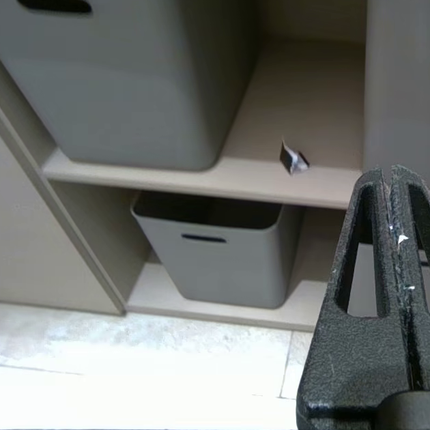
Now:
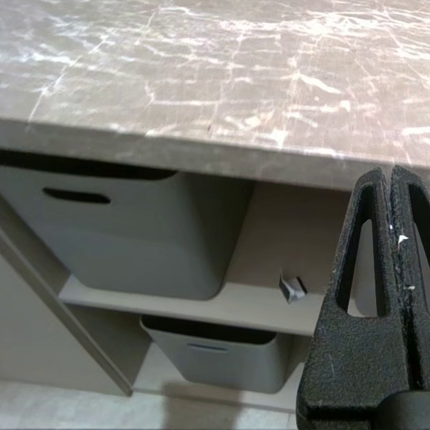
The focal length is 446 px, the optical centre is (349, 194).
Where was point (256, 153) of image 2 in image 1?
out of view
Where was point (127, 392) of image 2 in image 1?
[120, 308]
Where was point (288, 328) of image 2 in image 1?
[295, 198]
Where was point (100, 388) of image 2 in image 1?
[92, 306]
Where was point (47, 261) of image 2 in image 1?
[27, 123]
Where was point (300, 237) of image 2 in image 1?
[301, 118]
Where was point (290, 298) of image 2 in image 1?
[292, 168]
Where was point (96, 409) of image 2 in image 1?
[89, 327]
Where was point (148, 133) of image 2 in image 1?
out of view
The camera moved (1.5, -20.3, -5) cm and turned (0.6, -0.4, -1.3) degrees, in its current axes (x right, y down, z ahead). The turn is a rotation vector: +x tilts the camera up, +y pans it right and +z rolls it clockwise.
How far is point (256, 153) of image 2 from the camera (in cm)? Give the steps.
Match in image 1: out of view, so can't triangulate
Depth ≈ 35.3 cm
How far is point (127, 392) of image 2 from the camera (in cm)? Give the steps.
Match in image 1: (120, 308)
Lens distortion: small
With the camera's turn undone = (120, 308) rotated by (-0.6, 0.4, 1.3) degrees = (121, 307)
Parallax in y = 307 - 392 = -85 px
Pixels from centre = 307 - 194 = 113 px
Depth = (focal length × move down - pixels from centre × move ahead) / parallax = (446 × (-20.3) - 113 × (-5)) / (-85) = (-9053.8 - (-565)) / (-85) = -8488.8 / (-85) = 99.9 cm
